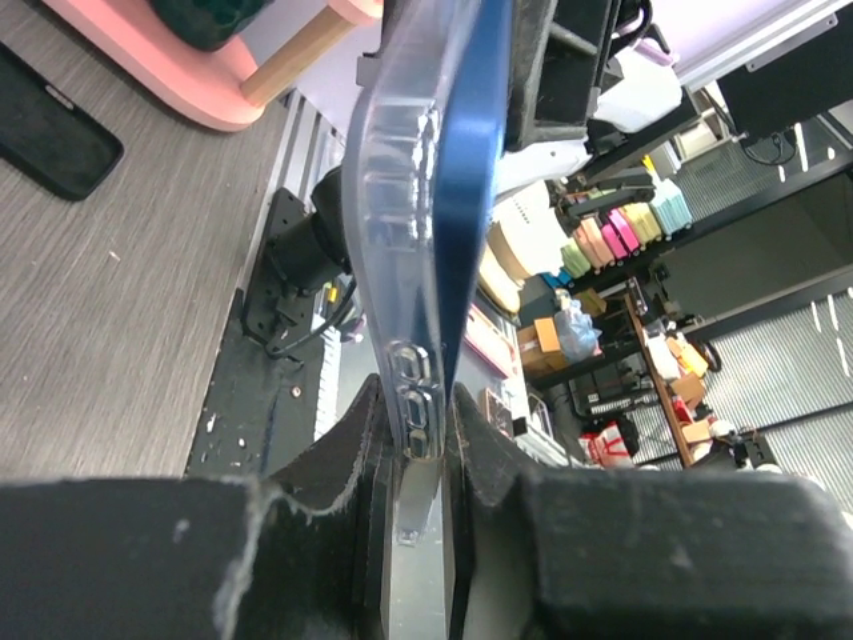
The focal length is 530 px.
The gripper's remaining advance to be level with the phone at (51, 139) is 249 millimeters.
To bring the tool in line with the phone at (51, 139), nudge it left.
